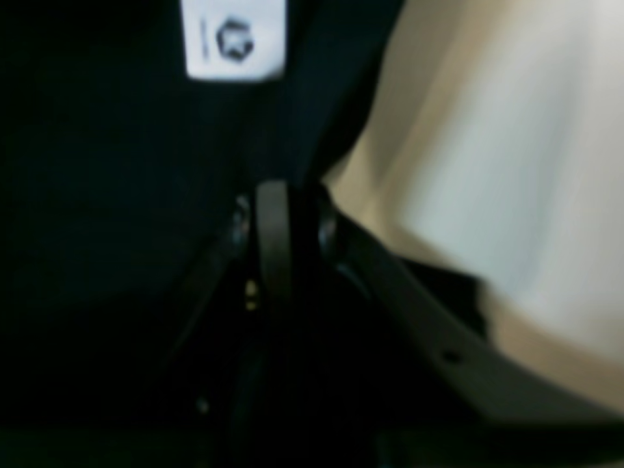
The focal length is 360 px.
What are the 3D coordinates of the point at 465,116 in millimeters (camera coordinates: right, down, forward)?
(55, -42, 129)

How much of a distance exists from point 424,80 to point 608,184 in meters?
0.081

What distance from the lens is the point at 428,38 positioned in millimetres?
126

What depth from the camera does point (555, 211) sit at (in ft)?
0.444

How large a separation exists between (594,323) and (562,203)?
0.159 ft

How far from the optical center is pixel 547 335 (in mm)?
137

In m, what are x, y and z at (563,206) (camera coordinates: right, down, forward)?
(0.093, -0.010, 0.136)

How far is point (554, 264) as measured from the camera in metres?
0.137

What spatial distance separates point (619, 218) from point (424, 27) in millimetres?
103

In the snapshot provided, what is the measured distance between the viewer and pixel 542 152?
13.4 centimetres

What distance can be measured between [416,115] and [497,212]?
0.151 ft

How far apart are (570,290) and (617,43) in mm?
94

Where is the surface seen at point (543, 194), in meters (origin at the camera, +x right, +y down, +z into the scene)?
(0.085, -0.015, 0.134)

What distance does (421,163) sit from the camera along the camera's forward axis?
0.128 metres

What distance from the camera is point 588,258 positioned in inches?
5.45

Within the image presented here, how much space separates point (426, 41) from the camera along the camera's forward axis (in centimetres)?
12.6

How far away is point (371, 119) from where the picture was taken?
12.5 centimetres
